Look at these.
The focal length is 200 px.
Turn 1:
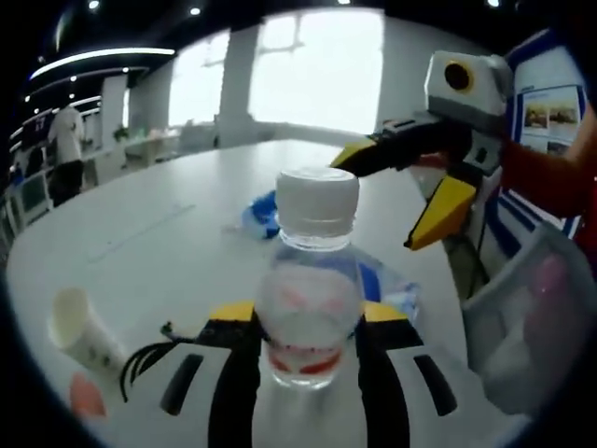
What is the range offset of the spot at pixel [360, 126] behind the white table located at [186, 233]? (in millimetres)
around 1718mm
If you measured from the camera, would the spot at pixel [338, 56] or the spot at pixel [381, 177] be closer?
the spot at pixel [381, 177]
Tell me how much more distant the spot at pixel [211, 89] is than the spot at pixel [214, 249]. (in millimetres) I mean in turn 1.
around 2279mm
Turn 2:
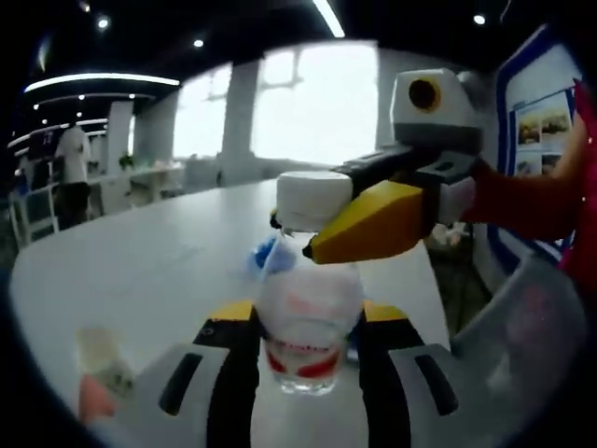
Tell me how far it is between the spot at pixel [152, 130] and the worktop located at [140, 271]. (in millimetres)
around 5763mm
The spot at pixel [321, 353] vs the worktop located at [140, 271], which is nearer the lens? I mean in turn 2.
the spot at pixel [321, 353]
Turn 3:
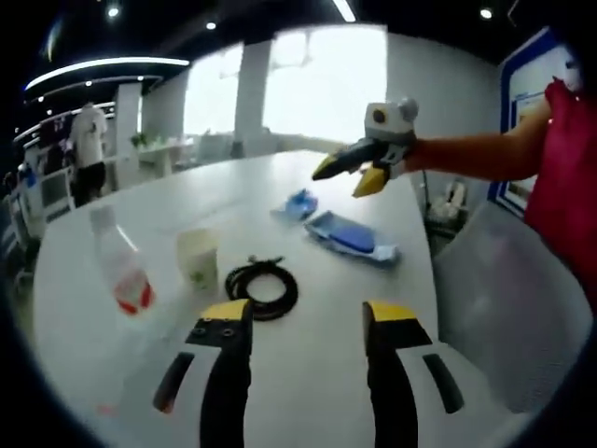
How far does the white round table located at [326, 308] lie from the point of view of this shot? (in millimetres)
around 261mm
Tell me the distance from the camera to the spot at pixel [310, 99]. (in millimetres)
around 2332mm
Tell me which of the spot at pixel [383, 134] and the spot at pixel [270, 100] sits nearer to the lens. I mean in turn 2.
the spot at pixel [383, 134]
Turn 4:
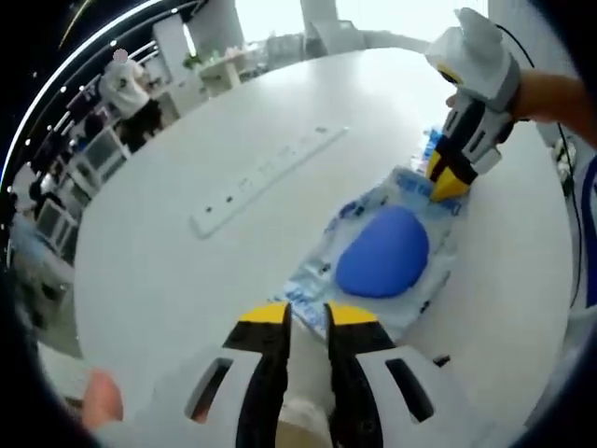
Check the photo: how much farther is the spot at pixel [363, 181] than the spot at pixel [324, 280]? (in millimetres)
around 73mm
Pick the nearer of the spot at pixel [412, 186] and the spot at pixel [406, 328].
the spot at pixel [406, 328]
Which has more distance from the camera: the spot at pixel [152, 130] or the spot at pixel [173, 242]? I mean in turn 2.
the spot at pixel [152, 130]
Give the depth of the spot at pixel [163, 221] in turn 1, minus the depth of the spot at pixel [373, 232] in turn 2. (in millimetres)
273mm
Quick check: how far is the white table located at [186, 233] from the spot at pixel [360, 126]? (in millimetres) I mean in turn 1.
around 2198mm
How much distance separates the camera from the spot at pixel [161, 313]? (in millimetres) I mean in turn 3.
around 198mm
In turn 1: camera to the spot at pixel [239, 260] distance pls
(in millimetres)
around 277mm
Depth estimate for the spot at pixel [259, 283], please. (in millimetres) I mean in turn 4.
around 189mm
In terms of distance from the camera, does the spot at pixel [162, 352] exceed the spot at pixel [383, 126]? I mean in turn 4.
no
